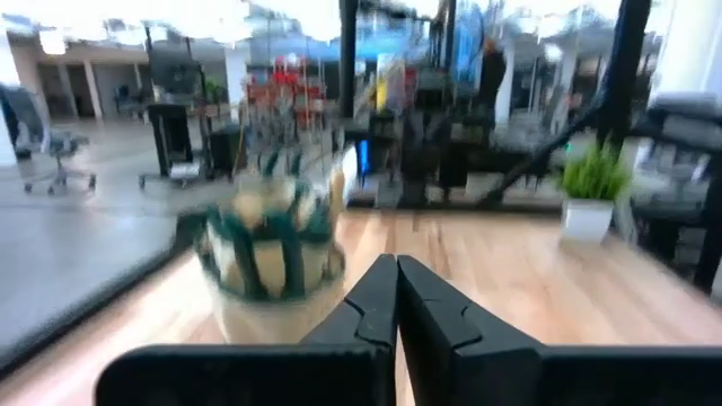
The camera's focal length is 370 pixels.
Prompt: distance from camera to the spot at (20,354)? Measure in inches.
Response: Around 14.9 inches

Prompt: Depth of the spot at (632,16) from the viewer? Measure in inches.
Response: Around 26.3 inches

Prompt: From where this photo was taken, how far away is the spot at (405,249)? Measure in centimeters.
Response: Around 65.9 centimeters

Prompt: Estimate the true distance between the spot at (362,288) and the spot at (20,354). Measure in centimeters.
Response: Around 48.6 centimeters

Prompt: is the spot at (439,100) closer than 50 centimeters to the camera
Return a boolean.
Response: False

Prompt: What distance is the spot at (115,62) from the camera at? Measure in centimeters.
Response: Around 413.3 centimeters

